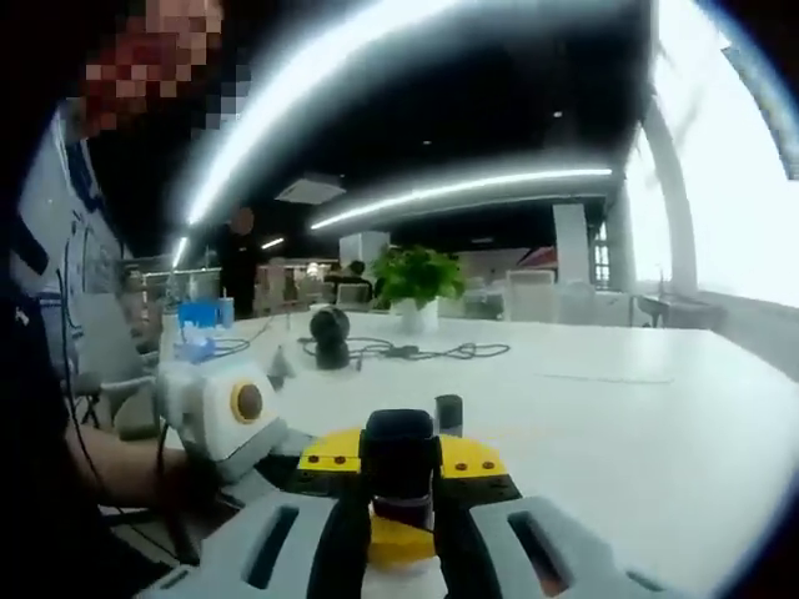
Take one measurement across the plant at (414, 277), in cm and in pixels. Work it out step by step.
True span: about 29.1 cm
Endpoints: (379, 279), (462, 275)
Apparent span = sqrt((462 - 379)^2 + (279 - 275)^2) = 83 px
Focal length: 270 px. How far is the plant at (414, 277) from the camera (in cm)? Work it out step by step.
Depth = focal length * true span / apparent span = 270 * 29.1 / 83 = 94.7 cm
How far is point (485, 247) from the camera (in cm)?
458.3
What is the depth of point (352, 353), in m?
0.692
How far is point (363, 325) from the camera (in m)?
1.160
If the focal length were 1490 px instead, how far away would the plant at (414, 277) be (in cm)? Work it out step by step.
Depth = focal length * true span / apparent span = 1490 * 29.1 / 83 = 522.4 cm
